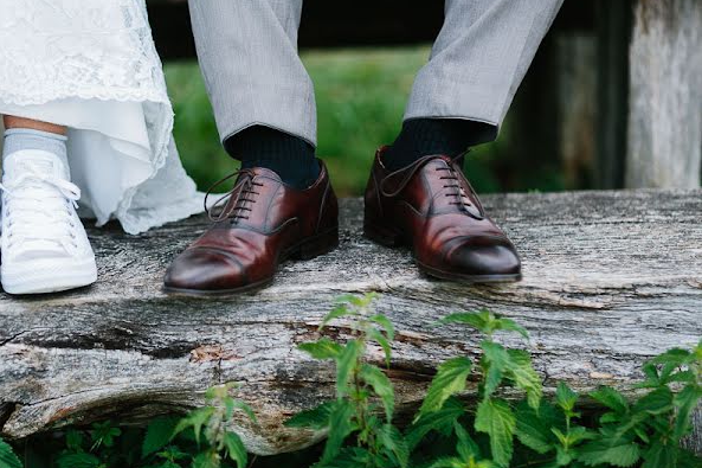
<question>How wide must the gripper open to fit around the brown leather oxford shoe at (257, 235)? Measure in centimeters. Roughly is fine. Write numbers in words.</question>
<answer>eleven centimetres</answer>
